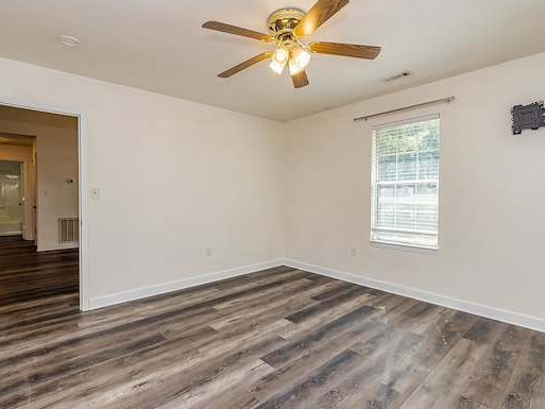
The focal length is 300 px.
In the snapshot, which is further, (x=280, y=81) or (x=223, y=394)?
(x=280, y=81)

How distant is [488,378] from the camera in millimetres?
2095

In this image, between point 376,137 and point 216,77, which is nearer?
point 216,77

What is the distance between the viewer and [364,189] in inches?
162

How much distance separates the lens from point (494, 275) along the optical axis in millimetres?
3090

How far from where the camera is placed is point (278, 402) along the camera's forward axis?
1835mm

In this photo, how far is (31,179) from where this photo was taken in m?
7.65

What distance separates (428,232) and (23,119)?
742 centimetres

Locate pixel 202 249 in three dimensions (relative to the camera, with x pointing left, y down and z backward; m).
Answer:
(1.00, 0.63, -4.24)

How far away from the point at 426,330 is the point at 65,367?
9.84 feet

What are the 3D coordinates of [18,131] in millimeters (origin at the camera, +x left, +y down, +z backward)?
(5234, -1511, -6054)

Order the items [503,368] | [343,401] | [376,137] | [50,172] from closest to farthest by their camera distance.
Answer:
[343,401], [503,368], [376,137], [50,172]

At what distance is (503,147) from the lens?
9.85 ft

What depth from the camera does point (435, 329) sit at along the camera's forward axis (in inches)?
112

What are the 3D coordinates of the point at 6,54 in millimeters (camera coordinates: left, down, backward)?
(2410, -1359, -2658)

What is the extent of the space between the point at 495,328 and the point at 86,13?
4.28m

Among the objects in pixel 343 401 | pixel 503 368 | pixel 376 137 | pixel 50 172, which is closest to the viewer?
pixel 343 401

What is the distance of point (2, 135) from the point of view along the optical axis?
6258 millimetres

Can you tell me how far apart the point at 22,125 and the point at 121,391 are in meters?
6.61

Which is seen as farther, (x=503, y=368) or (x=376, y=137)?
(x=376, y=137)

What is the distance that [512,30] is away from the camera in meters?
2.35

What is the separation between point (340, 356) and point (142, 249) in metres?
2.57

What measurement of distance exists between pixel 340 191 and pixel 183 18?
304 centimetres
